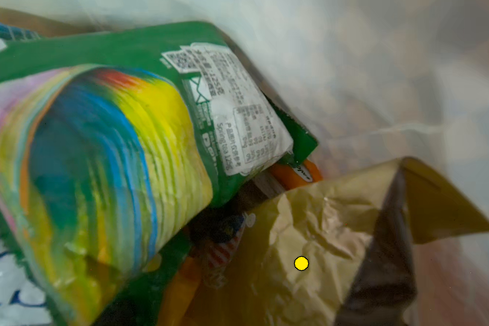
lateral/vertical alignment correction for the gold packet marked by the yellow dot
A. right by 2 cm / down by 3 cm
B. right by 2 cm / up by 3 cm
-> B
